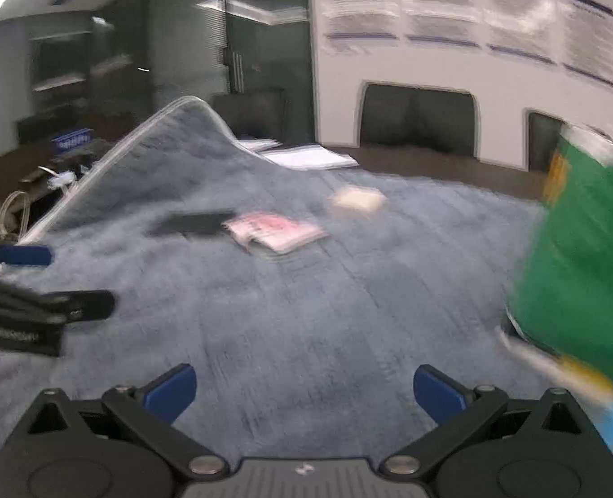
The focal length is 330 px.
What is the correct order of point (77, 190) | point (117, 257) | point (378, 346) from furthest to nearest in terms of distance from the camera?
point (77, 190) > point (117, 257) > point (378, 346)

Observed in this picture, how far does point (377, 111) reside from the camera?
1.169m

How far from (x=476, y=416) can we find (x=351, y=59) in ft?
9.511

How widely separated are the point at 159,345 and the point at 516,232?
36.1 cm

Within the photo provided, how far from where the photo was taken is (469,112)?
1.063 m

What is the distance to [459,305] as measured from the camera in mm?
216

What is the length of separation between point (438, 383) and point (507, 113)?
2.826 metres

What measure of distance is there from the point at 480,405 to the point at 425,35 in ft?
9.371

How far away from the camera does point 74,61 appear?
2.826m

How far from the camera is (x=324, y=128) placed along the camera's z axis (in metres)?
2.802

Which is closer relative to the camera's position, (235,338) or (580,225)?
(580,225)

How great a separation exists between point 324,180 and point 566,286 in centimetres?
37.7

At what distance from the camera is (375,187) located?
1.474ft

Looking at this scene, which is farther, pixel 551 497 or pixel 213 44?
pixel 213 44

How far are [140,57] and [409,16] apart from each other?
9.258ft

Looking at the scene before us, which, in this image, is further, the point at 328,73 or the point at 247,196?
the point at 328,73

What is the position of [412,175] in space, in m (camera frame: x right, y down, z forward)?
(0.198, -0.141, 0.596)

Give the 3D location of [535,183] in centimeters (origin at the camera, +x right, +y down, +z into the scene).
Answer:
(49.9, -15.9, 60.0)

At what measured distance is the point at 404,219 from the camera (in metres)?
0.353

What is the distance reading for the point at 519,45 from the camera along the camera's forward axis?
6.103 feet

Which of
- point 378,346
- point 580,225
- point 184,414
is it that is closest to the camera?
point 580,225

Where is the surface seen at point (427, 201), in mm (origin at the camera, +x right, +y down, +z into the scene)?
(150, -62, 398)

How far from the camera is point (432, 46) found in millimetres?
2161
